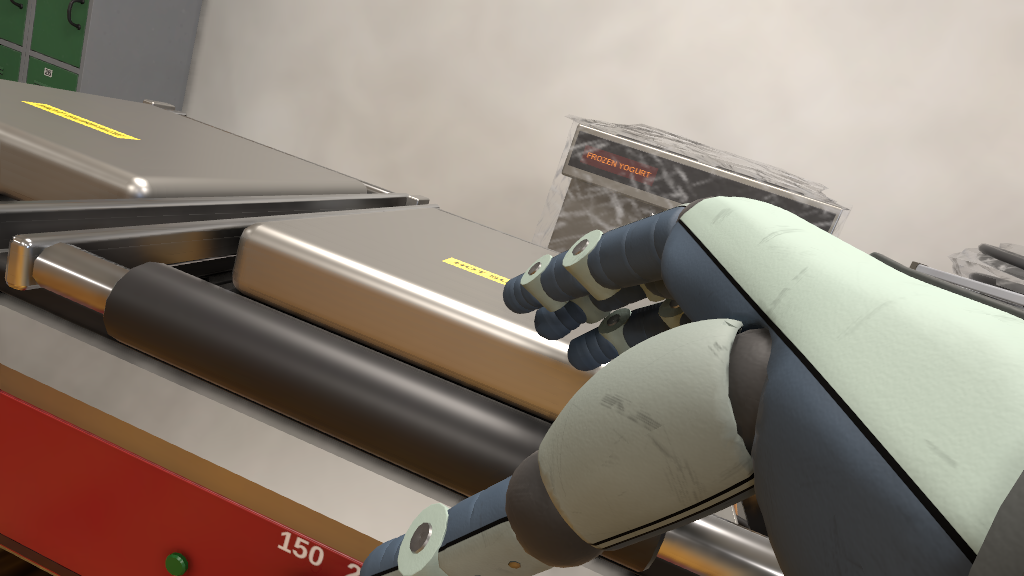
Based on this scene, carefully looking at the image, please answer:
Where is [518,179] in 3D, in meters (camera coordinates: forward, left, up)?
(2.181, -0.024, 0.398)

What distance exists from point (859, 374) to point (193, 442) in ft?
0.830

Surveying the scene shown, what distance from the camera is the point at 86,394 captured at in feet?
0.828

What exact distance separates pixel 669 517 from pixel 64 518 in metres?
0.292

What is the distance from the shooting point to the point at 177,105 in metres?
2.581

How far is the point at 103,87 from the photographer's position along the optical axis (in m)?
2.260

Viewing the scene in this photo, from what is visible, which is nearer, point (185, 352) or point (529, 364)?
point (185, 352)

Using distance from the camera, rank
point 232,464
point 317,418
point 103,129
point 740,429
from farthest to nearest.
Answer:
point 103,129 > point 232,464 > point 317,418 > point 740,429

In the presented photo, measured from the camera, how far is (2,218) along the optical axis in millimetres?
202

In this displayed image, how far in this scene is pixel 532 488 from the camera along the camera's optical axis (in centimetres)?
9.4

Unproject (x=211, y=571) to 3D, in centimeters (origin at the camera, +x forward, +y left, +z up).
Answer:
(24.8, 12.5, -11.8)

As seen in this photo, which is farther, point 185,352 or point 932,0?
point 932,0

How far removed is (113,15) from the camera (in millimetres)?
2195

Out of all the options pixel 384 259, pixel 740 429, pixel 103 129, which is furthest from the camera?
pixel 103 129

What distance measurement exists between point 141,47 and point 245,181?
2538 mm

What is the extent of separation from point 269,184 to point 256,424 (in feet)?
0.566

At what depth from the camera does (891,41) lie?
1772 millimetres

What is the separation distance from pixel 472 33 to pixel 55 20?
60.26 inches

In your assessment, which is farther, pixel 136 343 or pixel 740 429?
pixel 136 343

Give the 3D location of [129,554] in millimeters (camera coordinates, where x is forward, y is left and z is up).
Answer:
(257, 165, -115)

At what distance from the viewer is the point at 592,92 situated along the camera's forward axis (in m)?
2.060

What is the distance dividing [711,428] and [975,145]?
217.6cm

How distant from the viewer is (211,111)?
2565 mm
